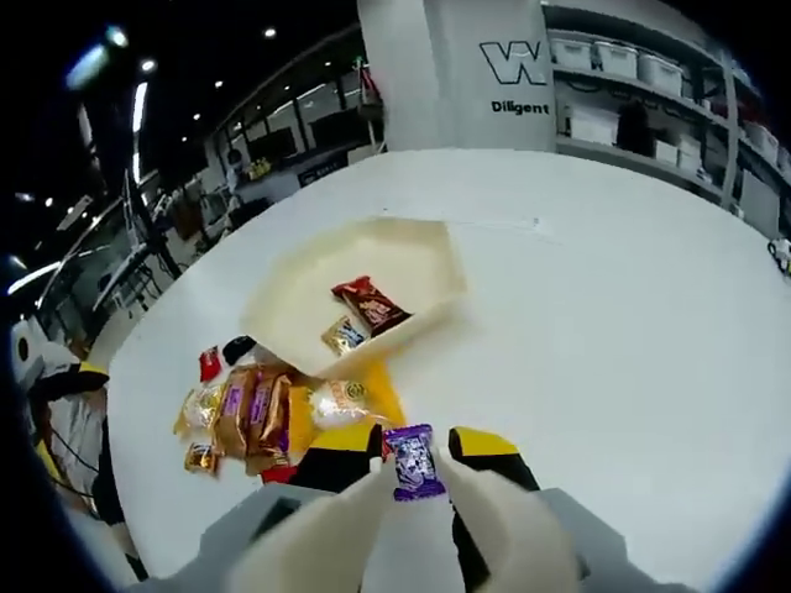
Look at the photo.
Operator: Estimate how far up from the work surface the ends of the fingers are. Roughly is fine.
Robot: Approx. 21 millimeters
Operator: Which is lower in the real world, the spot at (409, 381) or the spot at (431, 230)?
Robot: The spot at (409, 381)
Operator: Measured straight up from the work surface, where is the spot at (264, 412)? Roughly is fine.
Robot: Approx. 16 millimeters
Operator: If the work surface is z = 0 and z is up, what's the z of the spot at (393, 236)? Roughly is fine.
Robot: Approx. 17 millimeters
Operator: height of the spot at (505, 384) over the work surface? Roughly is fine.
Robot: Approx. 0 millimeters
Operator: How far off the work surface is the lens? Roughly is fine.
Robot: Approx. 149 millimeters
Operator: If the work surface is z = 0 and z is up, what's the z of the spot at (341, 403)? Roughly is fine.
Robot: Approx. 17 millimeters
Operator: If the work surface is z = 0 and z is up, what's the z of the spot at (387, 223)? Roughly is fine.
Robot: Approx. 29 millimeters
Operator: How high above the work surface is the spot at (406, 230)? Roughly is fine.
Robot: Approx. 24 millimeters
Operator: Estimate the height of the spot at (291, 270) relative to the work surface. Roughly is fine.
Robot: Approx. 19 millimeters
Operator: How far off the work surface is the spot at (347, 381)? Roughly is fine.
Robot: Approx. 18 millimeters
